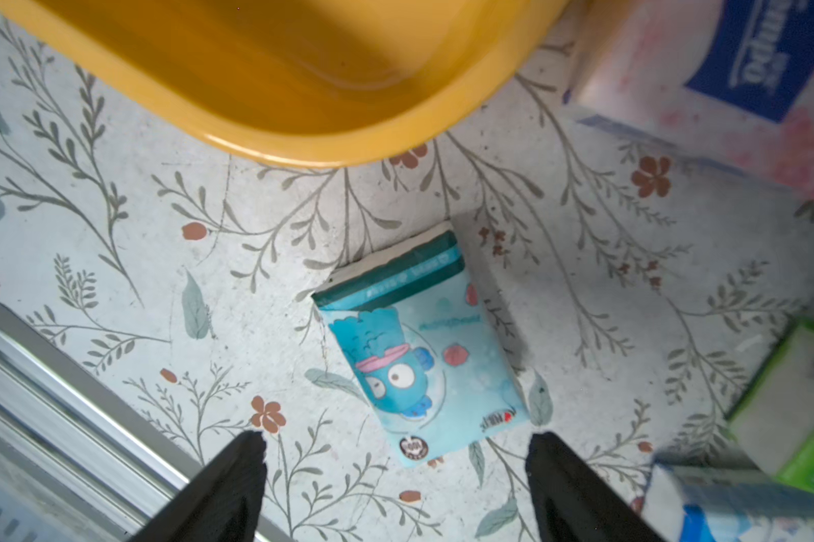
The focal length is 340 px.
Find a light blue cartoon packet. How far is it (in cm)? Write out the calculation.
Pixel: (400, 307)
Edge pixels: (356, 377), (487, 320)
Size in pixels = √((487 - 356)² + (377 - 320)²) = 143 px
Real size ≈ 4.9 cm
Depth = focal length · real size / size in pixels = 340 · 4.9 / 143 = 11.7 cm
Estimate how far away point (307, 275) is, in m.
0.14
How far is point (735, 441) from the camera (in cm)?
15.0
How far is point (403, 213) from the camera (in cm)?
13.3
